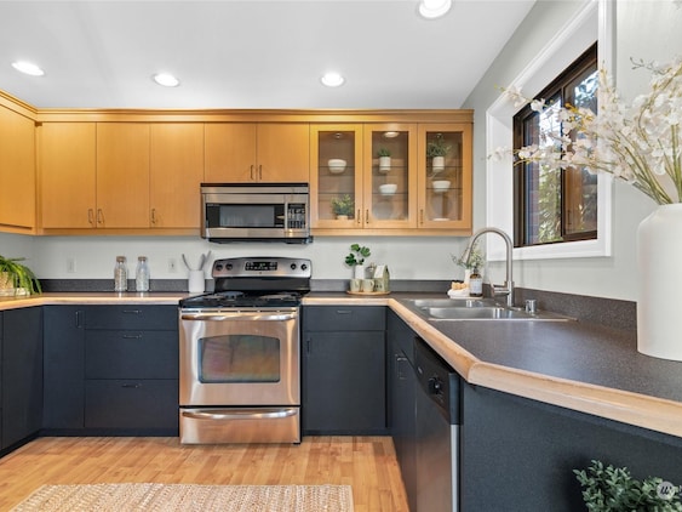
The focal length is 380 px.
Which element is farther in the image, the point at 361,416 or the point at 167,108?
the point at 167,108

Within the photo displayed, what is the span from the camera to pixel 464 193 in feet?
8.85

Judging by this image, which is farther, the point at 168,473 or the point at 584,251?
the point at 168,473

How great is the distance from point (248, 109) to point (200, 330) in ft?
5.09

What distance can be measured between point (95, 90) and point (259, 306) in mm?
1814

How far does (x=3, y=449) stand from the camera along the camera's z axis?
7.35ft

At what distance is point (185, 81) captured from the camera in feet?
8.16

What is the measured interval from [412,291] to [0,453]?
2.69 m

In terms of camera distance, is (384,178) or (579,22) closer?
(579,22)

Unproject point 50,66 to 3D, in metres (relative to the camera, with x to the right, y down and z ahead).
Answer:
(-1.68, -1.10, 2.31)

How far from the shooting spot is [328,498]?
180cm

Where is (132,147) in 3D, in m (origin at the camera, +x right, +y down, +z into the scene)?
(-1.47, -0.77, 2.80)

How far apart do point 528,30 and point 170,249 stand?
2764mm

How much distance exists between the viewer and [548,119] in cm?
192

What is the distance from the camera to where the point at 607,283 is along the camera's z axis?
1.27 metres

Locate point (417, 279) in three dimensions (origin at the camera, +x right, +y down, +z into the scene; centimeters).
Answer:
(60, 19, 300)

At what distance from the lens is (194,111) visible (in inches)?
109

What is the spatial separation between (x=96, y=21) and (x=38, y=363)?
1997 millimetres

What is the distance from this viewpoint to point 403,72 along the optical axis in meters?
2.30

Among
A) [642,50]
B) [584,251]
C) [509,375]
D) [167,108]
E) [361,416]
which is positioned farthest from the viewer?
[167,108]

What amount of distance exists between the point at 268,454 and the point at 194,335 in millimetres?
824

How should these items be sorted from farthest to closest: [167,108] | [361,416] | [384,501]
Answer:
1. [167,108]
2. [361,416]
3. [384,501]

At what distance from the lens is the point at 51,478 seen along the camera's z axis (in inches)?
80.3
